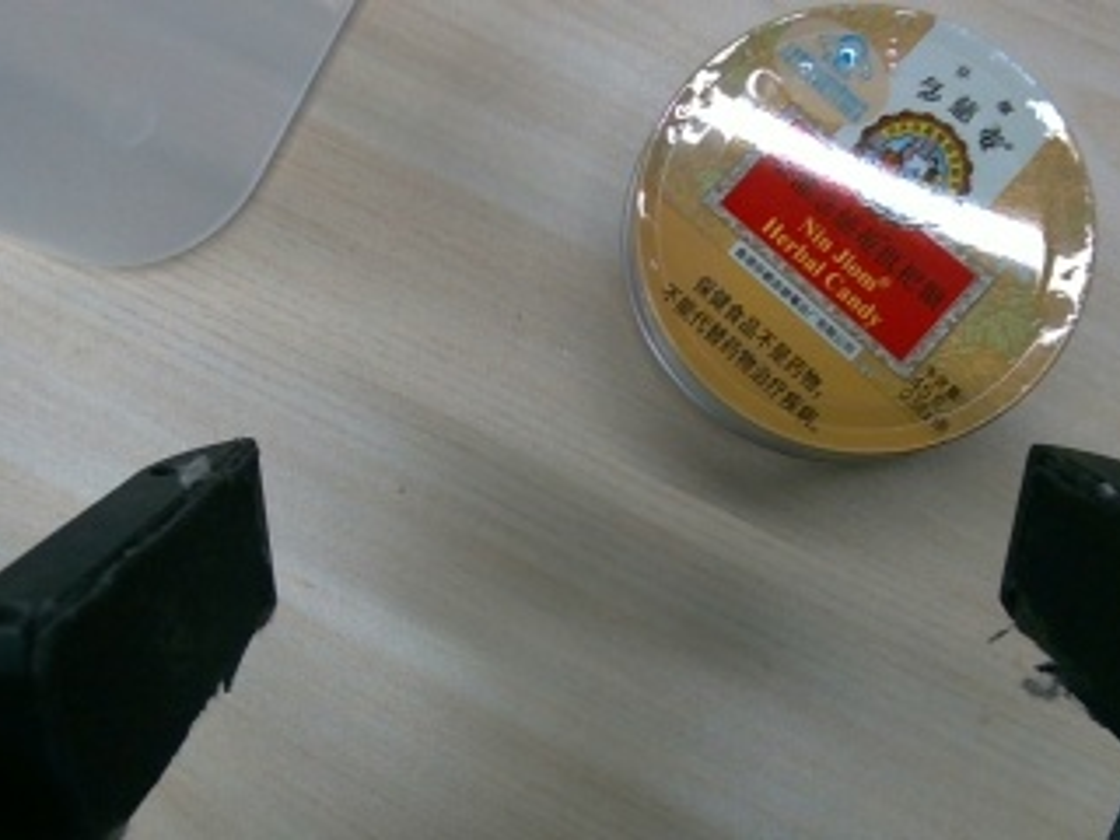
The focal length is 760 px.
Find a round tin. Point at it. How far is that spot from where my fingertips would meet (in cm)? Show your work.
Where the fingertips would meet: at (629, 463), depth ≈ 11.2 cm
Round tin: at (862, 218), depth ≈ 11.5 cm
Forward = object depth - fingertip depth = 11.5 - 11.2 = 0.3 cm
Right of the fingertips ≈ 3.6 cm
Down from the fingertips ≈ -3.7 cm
Distance = sqrt(forward^2 + right^2 + down^2) = sqrt(0.3^2 + 3.6^2 + (-3.7)^2) = 5.2 cm
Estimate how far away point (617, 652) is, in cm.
13.5
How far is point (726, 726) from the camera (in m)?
0.134
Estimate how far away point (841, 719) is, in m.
0.134
